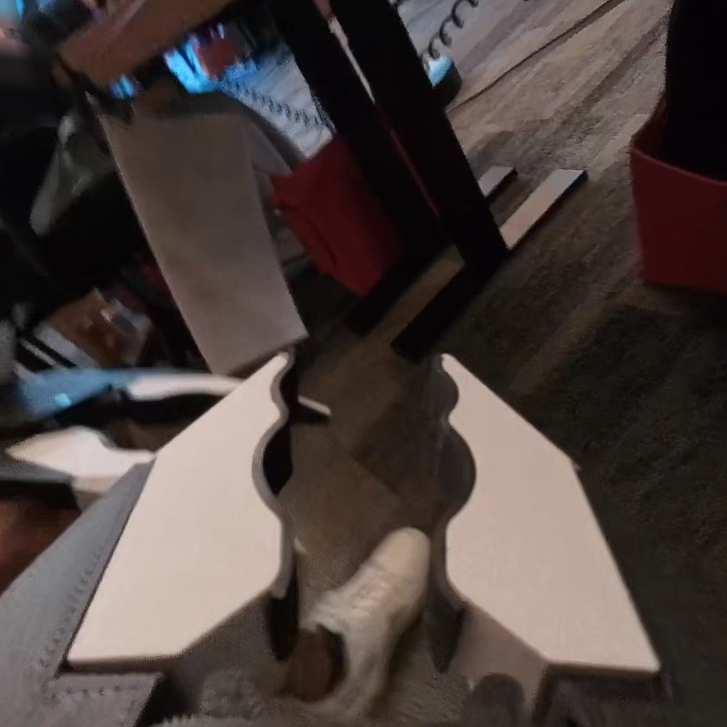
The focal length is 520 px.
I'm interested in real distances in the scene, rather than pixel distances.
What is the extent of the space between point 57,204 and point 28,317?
0.872 ft

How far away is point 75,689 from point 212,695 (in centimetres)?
1.6

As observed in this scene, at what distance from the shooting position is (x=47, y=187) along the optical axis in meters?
1.063

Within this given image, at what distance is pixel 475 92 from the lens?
1813 mm

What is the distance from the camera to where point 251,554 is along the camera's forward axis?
7.4 cm

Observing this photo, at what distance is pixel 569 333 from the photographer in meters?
0.919

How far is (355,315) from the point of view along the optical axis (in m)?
1.294

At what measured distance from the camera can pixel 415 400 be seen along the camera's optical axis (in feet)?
3.336

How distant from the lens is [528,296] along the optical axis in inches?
40.67

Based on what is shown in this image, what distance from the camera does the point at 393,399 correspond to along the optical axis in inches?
41.37

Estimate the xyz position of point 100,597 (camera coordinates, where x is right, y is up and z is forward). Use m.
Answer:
(-0.035, -0.031, 0.067)

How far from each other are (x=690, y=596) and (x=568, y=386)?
2.731ft

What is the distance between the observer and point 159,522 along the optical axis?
80 mm

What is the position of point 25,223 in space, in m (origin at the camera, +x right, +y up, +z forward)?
(-0.634, 0.258, 1.017)

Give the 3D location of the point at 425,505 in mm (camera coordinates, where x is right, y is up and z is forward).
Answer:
(102, -237, 845)
